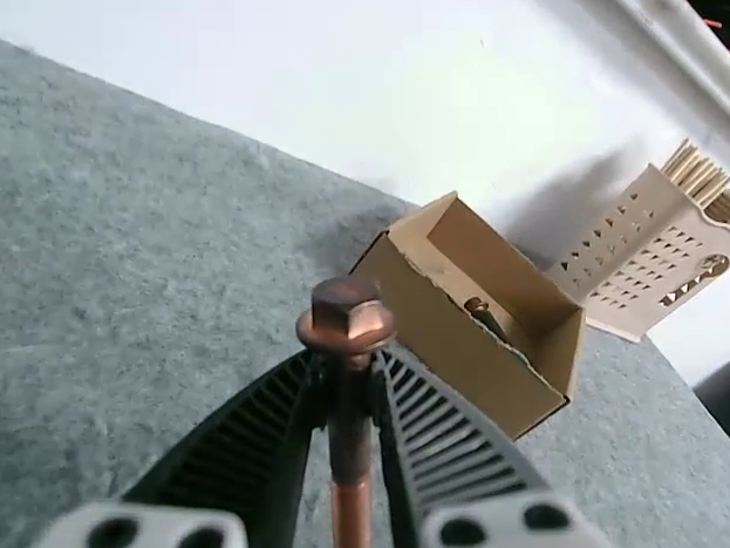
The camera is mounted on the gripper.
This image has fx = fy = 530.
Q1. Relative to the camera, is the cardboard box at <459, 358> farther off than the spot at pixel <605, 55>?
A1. No.

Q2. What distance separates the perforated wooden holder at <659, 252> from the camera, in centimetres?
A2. 49.9cm.

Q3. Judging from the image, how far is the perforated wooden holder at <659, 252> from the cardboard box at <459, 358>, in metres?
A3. 0.286m.

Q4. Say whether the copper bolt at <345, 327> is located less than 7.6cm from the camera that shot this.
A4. No.

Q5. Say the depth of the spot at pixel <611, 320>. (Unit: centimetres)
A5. 56.0cm.

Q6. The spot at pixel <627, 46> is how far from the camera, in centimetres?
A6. 45.9cm.

